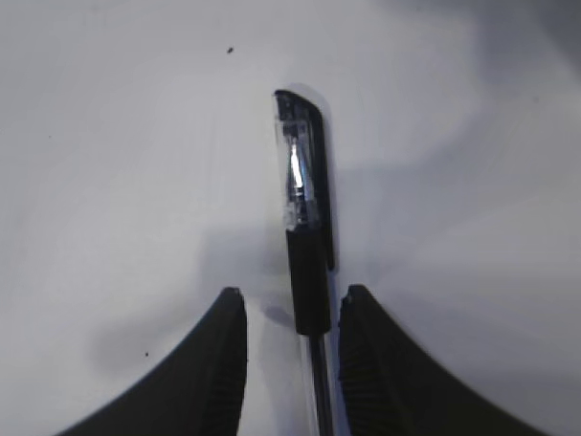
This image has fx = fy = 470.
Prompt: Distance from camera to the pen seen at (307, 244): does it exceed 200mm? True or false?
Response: False.

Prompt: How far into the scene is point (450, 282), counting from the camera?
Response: Around 139mm.

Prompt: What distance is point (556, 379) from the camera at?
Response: Around 141mm.

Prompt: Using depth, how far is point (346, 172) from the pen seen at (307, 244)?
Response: Around 24mm.

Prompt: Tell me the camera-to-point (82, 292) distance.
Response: Around 145mm.

